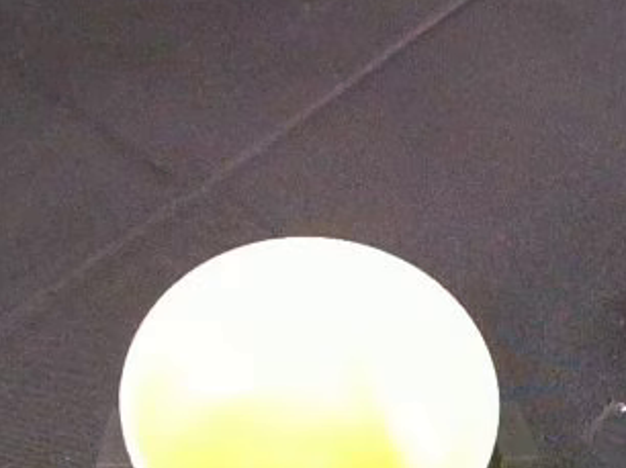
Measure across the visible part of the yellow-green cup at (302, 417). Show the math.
Real size ≈ 6.8 cm
Edge pixels: (122, 432), (498, 402)
Size in the image = sqrt((498 - 122)^2 + (432 - 402)^2) = 377 px
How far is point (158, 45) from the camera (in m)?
0.334
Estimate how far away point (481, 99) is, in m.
0.305
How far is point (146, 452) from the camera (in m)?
0.150
